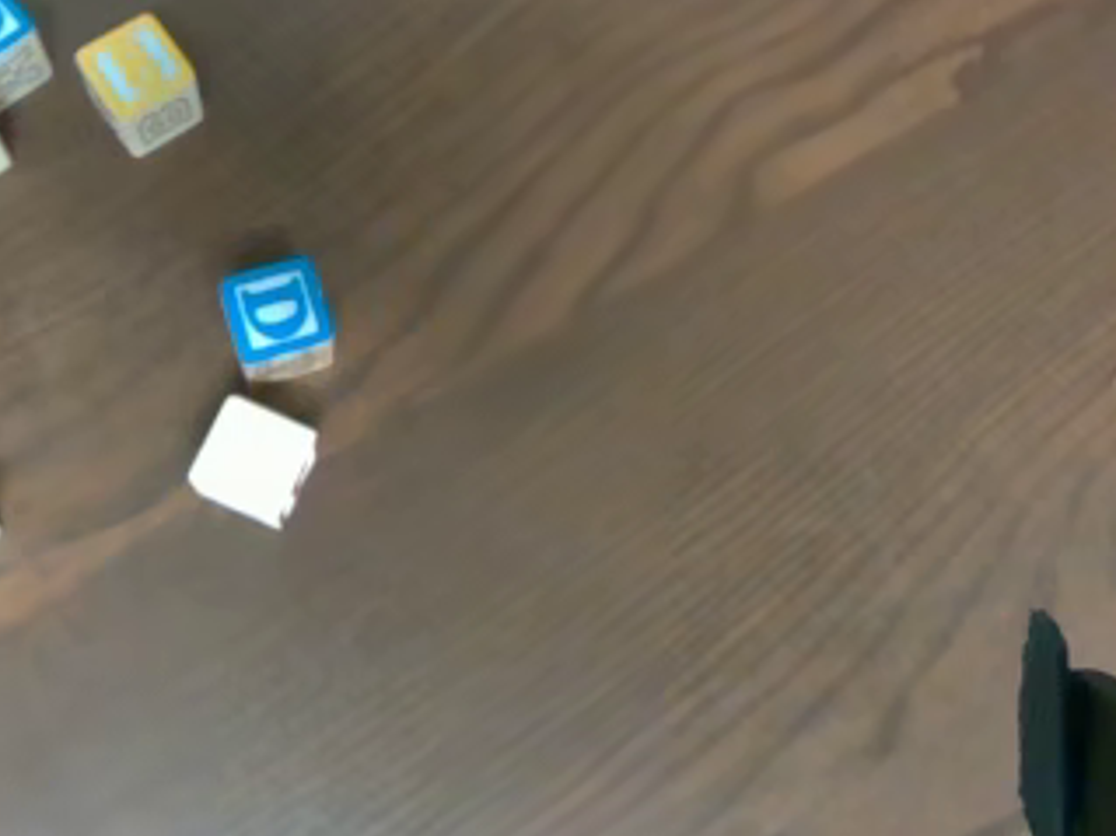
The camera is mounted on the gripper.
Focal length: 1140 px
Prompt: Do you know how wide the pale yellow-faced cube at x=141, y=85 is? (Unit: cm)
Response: Around 3.5 centimetres.

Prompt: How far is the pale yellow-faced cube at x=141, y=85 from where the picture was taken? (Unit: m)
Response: Around 0.390 metres.

